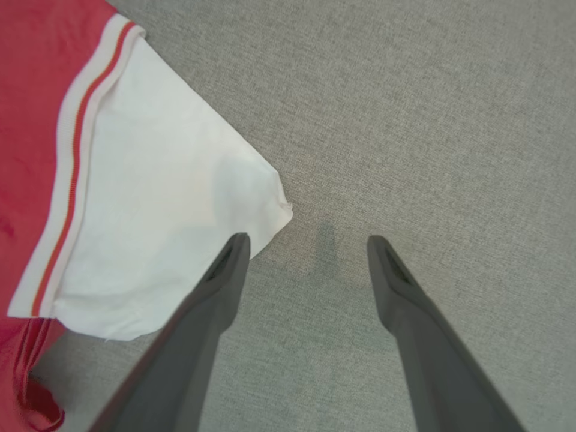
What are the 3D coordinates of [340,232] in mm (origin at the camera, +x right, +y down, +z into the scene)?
(29, 9, 166)

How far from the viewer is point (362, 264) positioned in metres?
0.168

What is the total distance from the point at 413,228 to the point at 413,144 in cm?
4.8

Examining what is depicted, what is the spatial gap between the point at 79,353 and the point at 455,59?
0.881 feet

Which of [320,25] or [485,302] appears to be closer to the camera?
[320,25]

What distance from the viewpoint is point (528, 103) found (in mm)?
168

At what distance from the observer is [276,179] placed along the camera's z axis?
0.520 ft

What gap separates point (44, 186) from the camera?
5.79 inches

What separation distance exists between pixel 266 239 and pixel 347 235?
0.148 feet

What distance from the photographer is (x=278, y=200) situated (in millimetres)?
160

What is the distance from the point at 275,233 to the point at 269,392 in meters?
0.098

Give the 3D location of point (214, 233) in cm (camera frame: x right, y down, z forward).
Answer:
(-4.0, 0.9, 16.0)

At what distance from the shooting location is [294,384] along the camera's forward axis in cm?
17.7

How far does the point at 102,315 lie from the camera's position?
0.527ft

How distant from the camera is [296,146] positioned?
0.159 m

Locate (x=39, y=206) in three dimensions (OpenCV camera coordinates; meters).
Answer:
(-0.124, -0.005, 0.148)

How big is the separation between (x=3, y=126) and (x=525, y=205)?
28.9cm

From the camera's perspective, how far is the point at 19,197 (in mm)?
147

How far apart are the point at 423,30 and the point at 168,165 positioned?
157mm

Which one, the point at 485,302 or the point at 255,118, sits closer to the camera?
the point at 255,118
